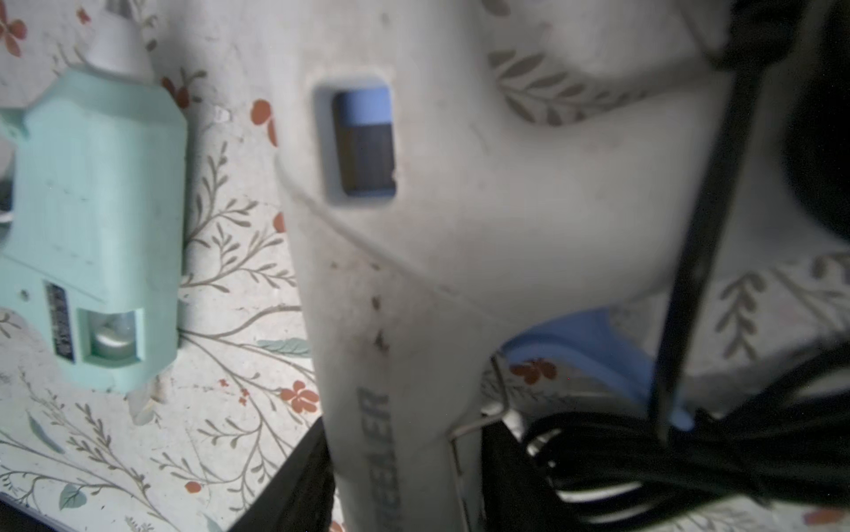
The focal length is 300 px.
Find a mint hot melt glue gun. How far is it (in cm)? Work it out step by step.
Position in the image: (93, 224)
Edges: (93, 40), (93, 388)
Size in pixels = 388 - 40 = 348 px
Actual size ~ 10.1 cm
Distance = focal length * actual size / size in pixels = 300 * 10.1 / 348 = 8.7 cm
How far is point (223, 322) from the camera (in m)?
0.114
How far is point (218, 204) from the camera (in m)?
0.098
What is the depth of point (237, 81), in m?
0.084
